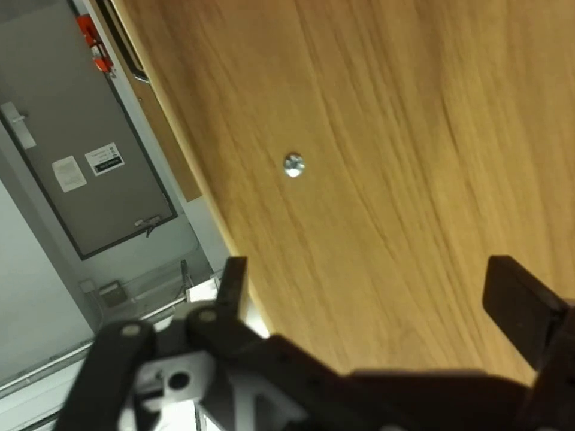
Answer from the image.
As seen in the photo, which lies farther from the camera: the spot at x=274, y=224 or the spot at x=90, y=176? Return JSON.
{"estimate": "spot at x=90, y=176"}
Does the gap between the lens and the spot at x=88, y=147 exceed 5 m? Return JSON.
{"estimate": false}
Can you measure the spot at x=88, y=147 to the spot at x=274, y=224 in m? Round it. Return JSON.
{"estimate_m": 3.1}
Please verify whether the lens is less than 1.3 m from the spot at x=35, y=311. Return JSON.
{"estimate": false}
